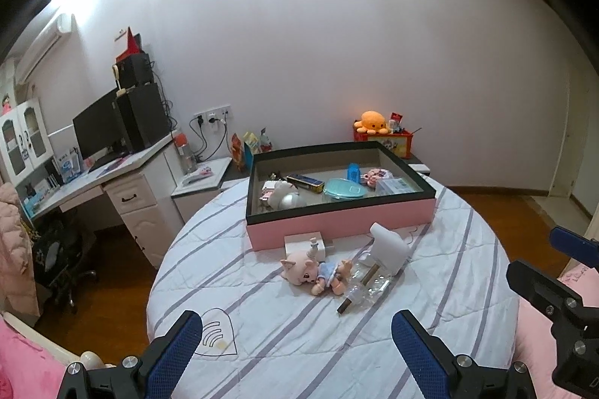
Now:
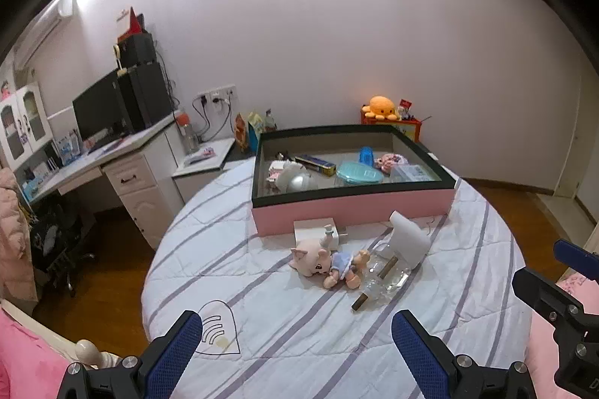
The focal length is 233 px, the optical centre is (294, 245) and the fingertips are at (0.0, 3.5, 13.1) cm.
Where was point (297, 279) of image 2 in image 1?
[288, 288]
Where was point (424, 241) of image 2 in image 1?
[403, 249]
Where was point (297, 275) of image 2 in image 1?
[288, 284]
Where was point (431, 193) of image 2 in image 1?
[413, 204]
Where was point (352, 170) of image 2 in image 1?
[338, 187]
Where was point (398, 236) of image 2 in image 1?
[378, 246]
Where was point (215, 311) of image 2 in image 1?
[214, 318]
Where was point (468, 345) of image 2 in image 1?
[450, 342]
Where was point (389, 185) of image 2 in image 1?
[372, 199]
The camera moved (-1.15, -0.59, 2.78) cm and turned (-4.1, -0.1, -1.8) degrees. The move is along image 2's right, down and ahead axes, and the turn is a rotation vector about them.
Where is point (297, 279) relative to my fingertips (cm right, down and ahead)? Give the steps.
Same point in image 1: (288, 288)
Lens distortion: small
Without the rotation = (288, 288) rotated by (4.1, 0.1, 1.8) degrees = (287, 271)
Parallax in x = 287 - 297 = -10 px
Pixels from centre = 287 - 294 = -7 px
Depth = (focal length × move right - pixels from centre × move ahead) / parallax = (233 × (-1.15) - (-7) × 2.78) / (-10) = (-267.95 - (-19.46)) / (-10) = -248.49 / (-10) = 24.8 cm
Right of the camera = (x - centre x) × depth / focal length = (297 - 294) × 24.8 / 233 = 0.3 cm
Down from the camera = (y - centre y) × depth / focal length = (279 - 245) × 24.8 / 233 = 3.6 cm
Offset = (right, down, depth) - fingertips = (0.3, 3.6, 24.8) - (0.0, 3.5, 13.1) = (0.3, 0.1, 11.7) cm
Is that point where the fingertips would close? no
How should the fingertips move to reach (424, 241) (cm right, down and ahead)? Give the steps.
Same point in image 1: (403, 249)
Lens distortion: too large to triangulate
Depth by eye ≈ 21.7 cm
Right of the camera ≈ 13.6 cm
Down from the camera ≈ -0.4 cm
Offset = (right, down, depth) - fingertips = (13.6, -0.4, 21.7) - (0.0, 3.5, 13.1) = (13.6, -3.9, 8.6) cm
Is that point where the fingertips would close? no
